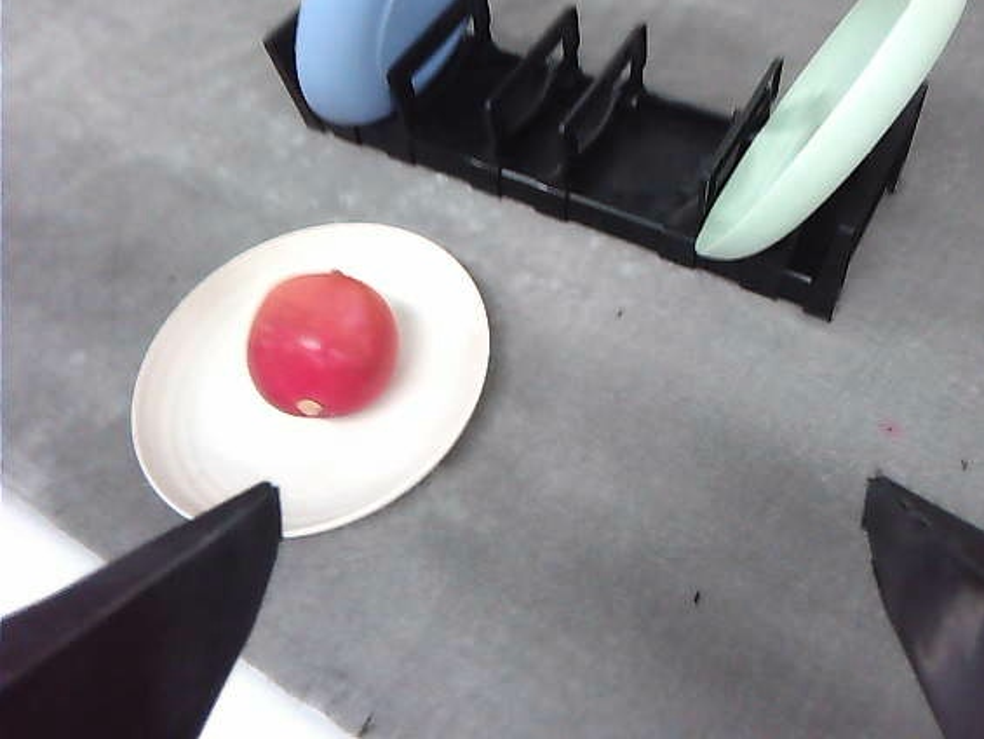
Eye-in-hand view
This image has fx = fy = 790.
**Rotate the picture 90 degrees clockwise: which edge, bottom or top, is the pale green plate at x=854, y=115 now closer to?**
Bottom

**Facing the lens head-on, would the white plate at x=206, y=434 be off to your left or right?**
Right

